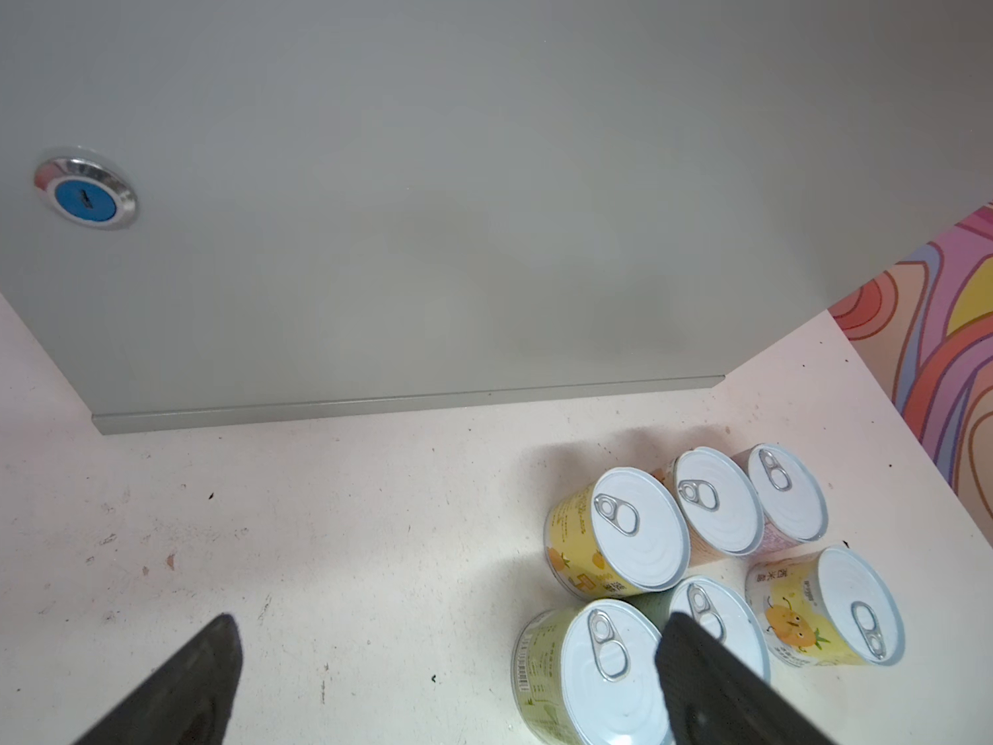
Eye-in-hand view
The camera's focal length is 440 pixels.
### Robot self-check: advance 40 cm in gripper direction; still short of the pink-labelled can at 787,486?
no

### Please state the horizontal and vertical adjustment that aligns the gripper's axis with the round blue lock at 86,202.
left by 11.8 cm, then up by 7.4 cm

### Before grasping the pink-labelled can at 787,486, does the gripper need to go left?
no

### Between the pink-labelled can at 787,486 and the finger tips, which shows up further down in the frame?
the finger tips

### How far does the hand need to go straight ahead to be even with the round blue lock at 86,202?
9.7 cm

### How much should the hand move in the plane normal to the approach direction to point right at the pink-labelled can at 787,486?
right by 27.3 cm, then down by 13.5 cm

